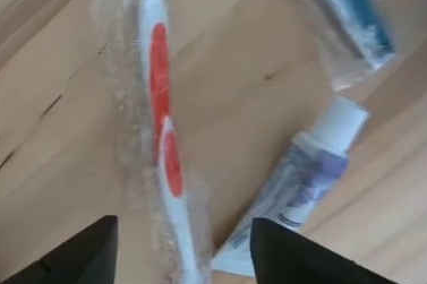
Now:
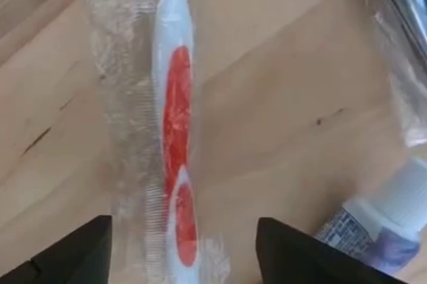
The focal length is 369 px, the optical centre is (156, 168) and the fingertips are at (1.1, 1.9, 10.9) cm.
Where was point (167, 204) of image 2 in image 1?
[157, 144]
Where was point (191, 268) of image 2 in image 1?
[180, 198]
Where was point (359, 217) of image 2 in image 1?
[303, 146]
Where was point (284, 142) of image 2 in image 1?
[244, 93]
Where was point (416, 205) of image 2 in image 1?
[341, 129]
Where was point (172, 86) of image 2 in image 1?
[155, 52]
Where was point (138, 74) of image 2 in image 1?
[129, 45]
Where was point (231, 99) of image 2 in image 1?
[199, 64]
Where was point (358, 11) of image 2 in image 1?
out of view
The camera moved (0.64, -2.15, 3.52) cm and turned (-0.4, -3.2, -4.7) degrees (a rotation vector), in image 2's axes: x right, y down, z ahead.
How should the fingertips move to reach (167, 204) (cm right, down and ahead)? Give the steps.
Match in image 1: (157, 144)
Lens distortion: small
Corrected for the turn = (157, 144) rotated by (0.4, 3.2, 4.7) degrees = (180, 142)
Shift in y = 142 - 204 = -62 px
Pixels from centre = 142 - 168 = -26 px
Depth = (focal length * move down - pixels from centre * move ahead) / shift = (369 * (-2.15) - (-26) * 3.52) / (-62) = (-793.35 - (-91.52)) / (-62) = -701.83 / (-62) = 11.3 cm
Right of the camera = (x - centre x) * depth / focal length = (167 - 156) * 11.3 / 369 = 0.3 cm
Down from the camera = (y - centre y) * depth / focal length = (204 - 168) * 11.3 / 369 = 1.1 cm
Offset = (right, down, depth) - fingertips = (0.3, 1.1, 11.3) - (1.1, 1.9, 10.9) = (-0.8, -0.8, 0.4) cm
Would closing now pinch that exact spot? maybe
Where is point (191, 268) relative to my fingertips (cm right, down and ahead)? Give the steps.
Match in image 1: (180, 198)
Lens distortion: small
Corrected for the turn = (180, 198) rotated by (0.4, 3.2, 4.7) degrees = (198, 198)
Shift in y = 198 - 268 = -70 px
Pixels from centre = 198 - 168 = 30 px
Depth = (focal length * move down - pixels from centre * move ahead) / shift = (369 * (-2.15) - 30 * 3.52) / (-70) = (-793.35 - 105.6) / (-70) = -898.95 / (-70) = 12.8 cm
Right of the camera = (x - centre x) * depth / focal length = (191 - 156) * 12.8 / 369 = 1.2 cm
Down from the camera = (y - centre y) * depth / focal length = (268 - 168) * 12.8 / 369 = 3.5 cm
Offset = (right, down, depth) - fingertips = (1.2, 3.5, 12.8) - (1.1, 1.9, 10.9) = (0.1, 1.6, 1.9) cm
Would closing now pinch that exact spot? no
